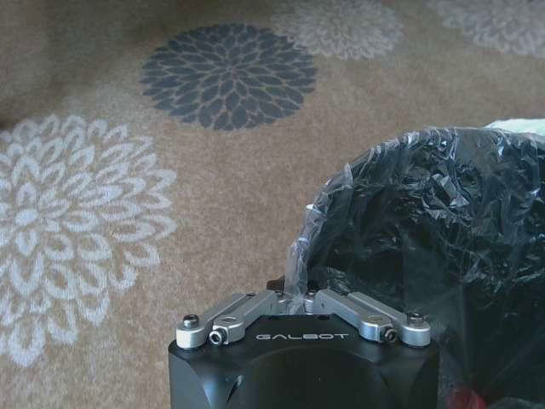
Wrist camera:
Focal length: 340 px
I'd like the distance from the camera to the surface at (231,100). 669 mm
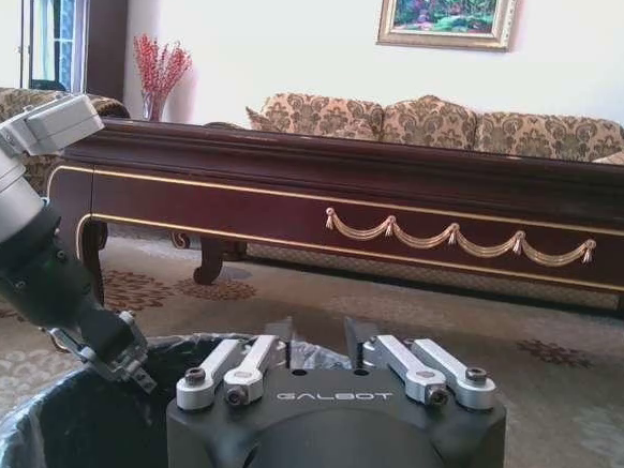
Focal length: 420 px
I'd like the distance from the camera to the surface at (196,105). 2955 mm
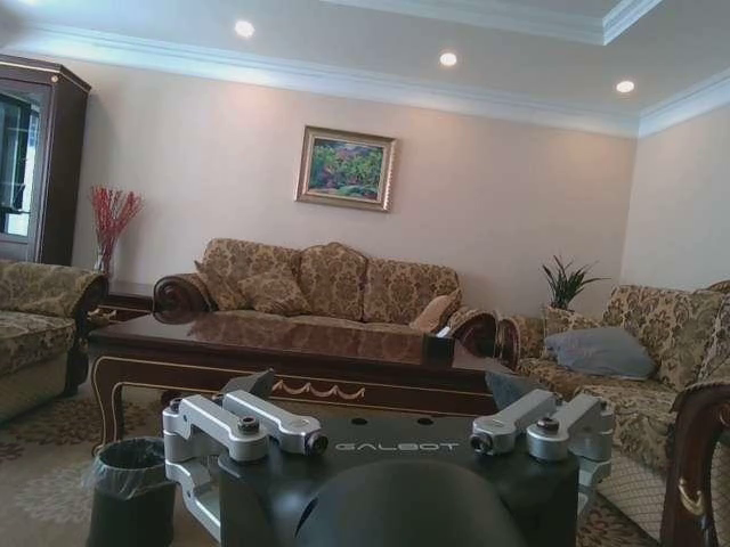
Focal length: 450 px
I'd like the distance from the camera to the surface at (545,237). 3947 mm
